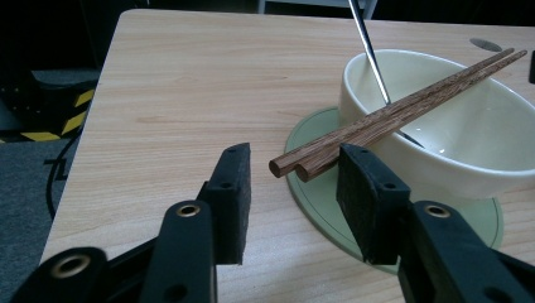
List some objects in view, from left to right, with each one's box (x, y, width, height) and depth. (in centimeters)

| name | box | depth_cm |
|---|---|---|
| green round placemat | [285, 107, 218, 166] | 18.1 |
| white ceramic bowl | [339, 49, 196, 154] | 19.0 |
| metal spoon | [348, 0, 76, 148] | 18.9 |

